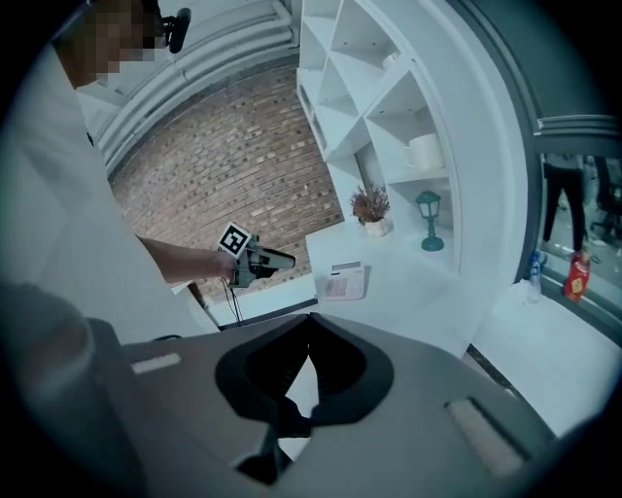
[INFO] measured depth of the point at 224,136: 1.033 meters
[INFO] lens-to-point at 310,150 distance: 1.152 meters
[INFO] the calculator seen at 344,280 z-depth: 0.435 meters
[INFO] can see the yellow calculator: nope
